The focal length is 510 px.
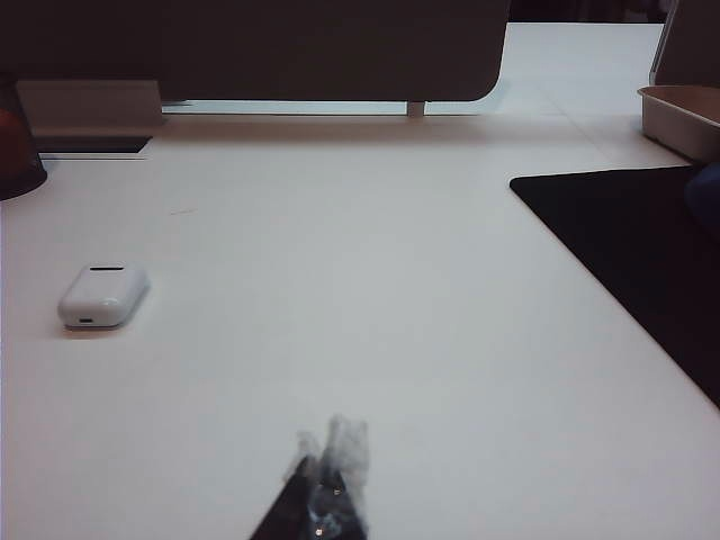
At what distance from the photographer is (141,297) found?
1.172 feet

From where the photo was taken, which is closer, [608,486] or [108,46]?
[608,486]

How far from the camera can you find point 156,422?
0.27 m

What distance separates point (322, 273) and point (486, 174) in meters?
0.24

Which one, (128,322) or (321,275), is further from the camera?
(321,275)

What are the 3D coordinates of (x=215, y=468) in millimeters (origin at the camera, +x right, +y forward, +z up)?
(-72, 246, -96)

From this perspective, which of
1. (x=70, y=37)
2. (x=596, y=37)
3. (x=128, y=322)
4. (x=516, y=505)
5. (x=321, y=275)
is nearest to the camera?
(x=516, y=505)

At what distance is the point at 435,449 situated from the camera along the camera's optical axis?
10.06 inches

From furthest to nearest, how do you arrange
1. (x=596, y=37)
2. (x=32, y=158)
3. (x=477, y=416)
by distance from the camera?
1. (x=596, y=37)
2. (x=32, y=158)
3. (x=477, y=416)

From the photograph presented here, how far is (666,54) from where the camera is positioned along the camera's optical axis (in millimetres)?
658

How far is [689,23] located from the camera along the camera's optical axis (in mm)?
631

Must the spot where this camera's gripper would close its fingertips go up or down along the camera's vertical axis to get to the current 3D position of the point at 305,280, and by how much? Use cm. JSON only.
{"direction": "up", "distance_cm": 2.8}

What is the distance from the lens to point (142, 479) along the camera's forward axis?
0.788 feet

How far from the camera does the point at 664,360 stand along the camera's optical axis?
30.8 centimetres

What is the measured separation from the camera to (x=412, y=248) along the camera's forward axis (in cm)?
41.4

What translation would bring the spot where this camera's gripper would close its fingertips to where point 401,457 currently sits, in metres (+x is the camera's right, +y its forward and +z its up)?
(0.026, 0.156, -0.056)

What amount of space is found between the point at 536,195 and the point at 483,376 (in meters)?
0.25

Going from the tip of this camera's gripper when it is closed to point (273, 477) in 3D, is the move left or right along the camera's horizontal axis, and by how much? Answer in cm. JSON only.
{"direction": "left", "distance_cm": 3.5}

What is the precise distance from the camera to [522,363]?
0.30 meters

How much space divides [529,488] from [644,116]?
539 millimetres

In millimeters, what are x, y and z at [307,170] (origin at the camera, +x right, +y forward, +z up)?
(-63, 546, 105)

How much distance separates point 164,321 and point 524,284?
251 mm

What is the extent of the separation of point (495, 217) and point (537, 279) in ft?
0.32

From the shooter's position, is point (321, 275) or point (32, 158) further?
point (32, 158)

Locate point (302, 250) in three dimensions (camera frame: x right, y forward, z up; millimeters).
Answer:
(-52, 410, 15)

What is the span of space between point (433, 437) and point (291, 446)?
0.235 feet

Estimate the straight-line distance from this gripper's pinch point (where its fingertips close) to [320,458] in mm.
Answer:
165
